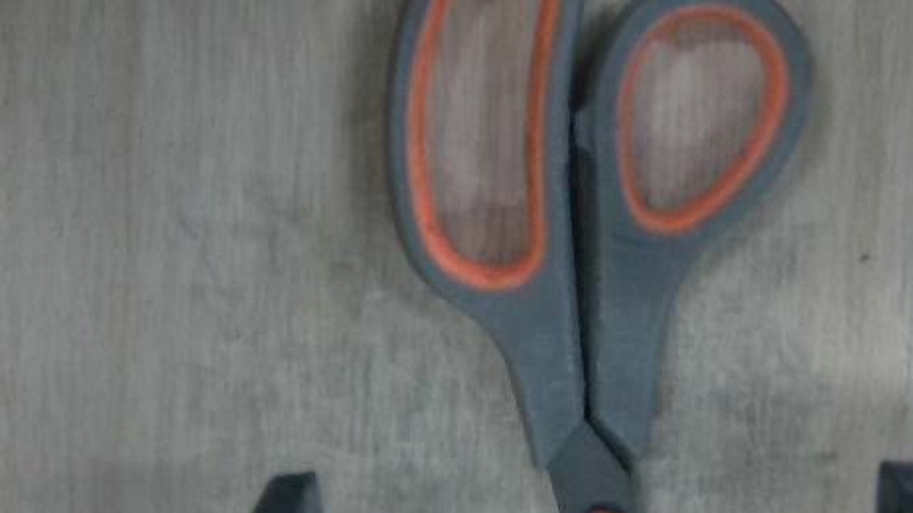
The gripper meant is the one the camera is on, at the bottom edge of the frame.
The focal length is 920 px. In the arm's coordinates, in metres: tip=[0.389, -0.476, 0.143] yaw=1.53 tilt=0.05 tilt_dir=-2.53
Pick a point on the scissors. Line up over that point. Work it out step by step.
Scissors: pixel (574, 304)
Spot straight below the gripper: (589, 457)
Gap right in the picture ~ -0.002 m
Gap up in the picture ~ 0.031 m
Picture right, in the arm's axes = (cos(yaw), sin(yaw)) = (cos(1.53), sin(1.53)) = (0.041, 0.999)
Picture up, in the arm's axes = (-sin(yaw), cos(yaw)) = (-0.999, 0.041)
Move = gap right * picture right + gap up * picture up = -0.002 * (0.041, 0.999) + 0.031 * (-0.999, 0.041) = (-0.031, -0.001) m
Target = tip + move = (0.389, -0.476) + (-0.031, -0.001) = (0.358, -0.477) m
Length of the move = sqrt((-0.031)**2 + (-0.001)**2) = 0.031 m
Lined up already (within 0.02 m)? 0.031 >= 0.02, so no
